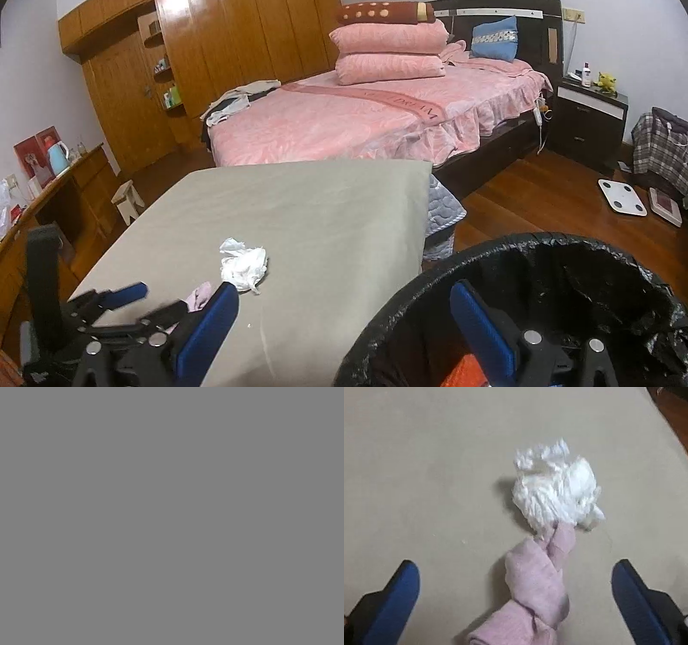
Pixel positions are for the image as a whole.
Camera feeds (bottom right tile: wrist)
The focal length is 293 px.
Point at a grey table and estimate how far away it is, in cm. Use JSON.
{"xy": [371, 463], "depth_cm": 22.6}
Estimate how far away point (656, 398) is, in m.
1.50
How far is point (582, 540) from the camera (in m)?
0.19
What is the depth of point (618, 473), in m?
0.24
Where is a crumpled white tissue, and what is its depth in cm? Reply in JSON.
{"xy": [556, 487], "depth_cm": 18.5}
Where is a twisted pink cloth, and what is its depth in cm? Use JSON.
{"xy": [528, 615], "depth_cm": 13.2}
